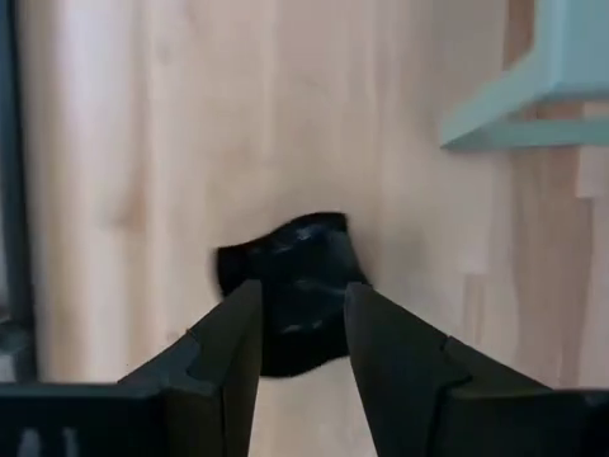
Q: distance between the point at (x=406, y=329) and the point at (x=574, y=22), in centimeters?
about 8.6 centimeters
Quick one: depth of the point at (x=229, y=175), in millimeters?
about 275 millimeters
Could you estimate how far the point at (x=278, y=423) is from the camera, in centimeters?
about 29.0 centimeters
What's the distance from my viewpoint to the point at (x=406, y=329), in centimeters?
about 7.9 centimeters
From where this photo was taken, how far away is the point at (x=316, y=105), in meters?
about 0.263 meters
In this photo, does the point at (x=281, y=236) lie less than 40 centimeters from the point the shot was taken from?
yes
